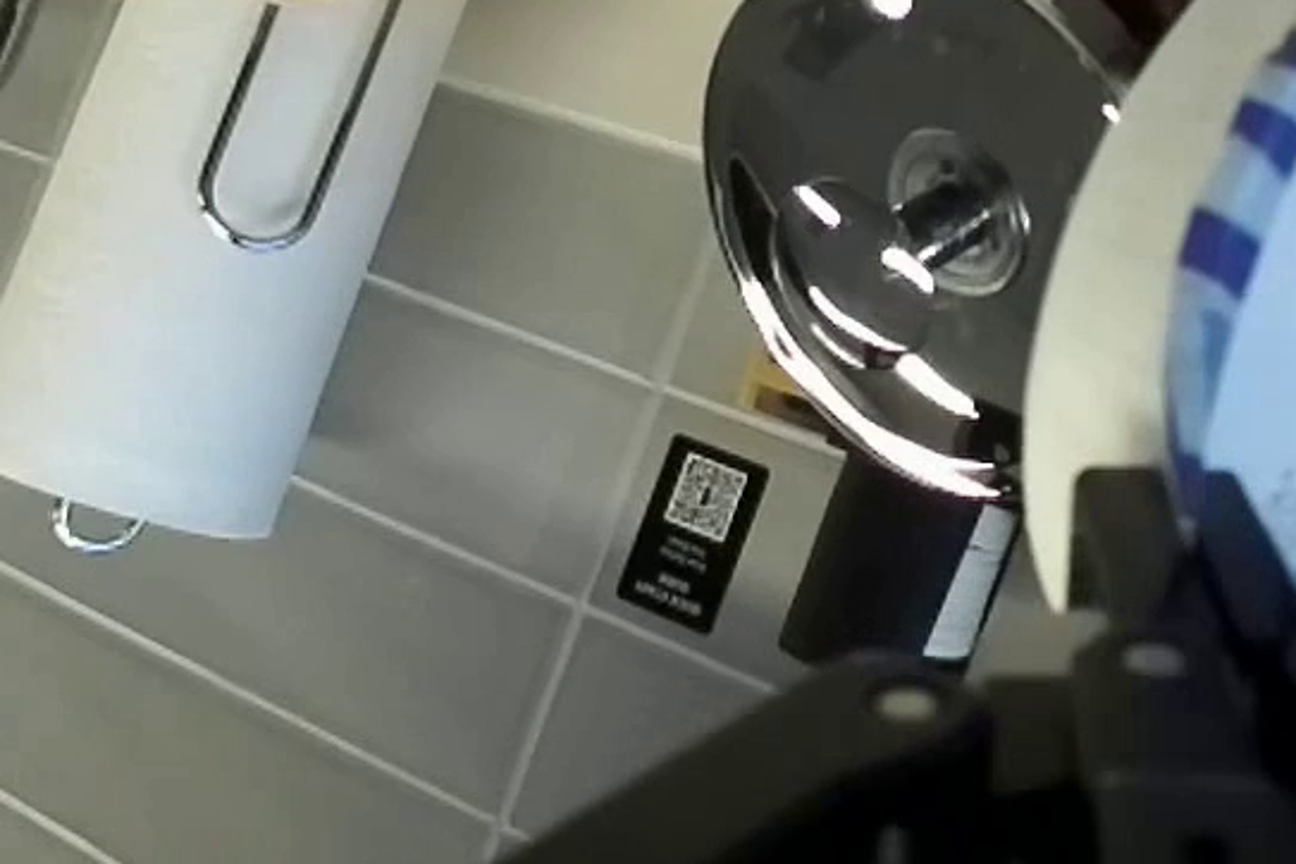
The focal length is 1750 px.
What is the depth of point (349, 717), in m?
0.78
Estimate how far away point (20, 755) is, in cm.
85.3
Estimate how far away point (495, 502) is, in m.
0.76
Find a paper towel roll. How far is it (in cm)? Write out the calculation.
Position in the image: (168, 321)
Edges: (66, 141), (370, 252)
Size in pixels = √((370 − 66)² + (252 − 141)²) = 324 px
Physical size ≈ 12.8 cm
Distance from the camera = focal length × physical size / size in pixels = 1750 × 12.8 / 324 = 69.1 cm
